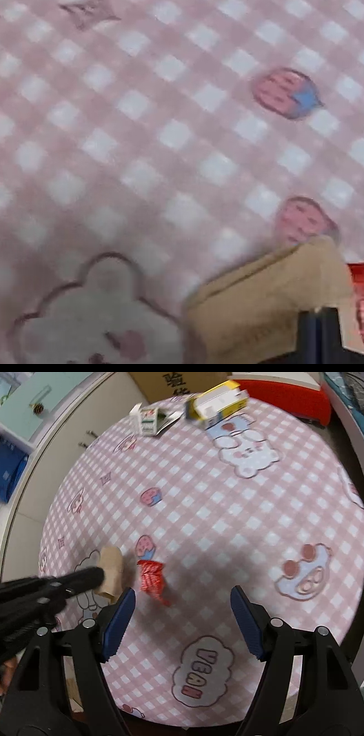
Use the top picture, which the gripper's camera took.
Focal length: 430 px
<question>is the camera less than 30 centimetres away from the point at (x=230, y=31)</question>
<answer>yep</answer>
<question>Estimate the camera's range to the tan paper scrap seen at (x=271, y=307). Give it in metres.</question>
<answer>0.133 metres</answer>
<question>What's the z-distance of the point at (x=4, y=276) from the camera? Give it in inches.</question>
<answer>6.8 inches</answer>
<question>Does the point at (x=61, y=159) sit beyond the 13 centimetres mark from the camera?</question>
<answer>yep</answer>
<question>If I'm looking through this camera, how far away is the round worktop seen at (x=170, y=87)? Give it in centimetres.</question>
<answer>19.5 centimetres</answer>
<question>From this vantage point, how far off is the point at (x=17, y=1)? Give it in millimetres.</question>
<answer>213 millimetres</answer>
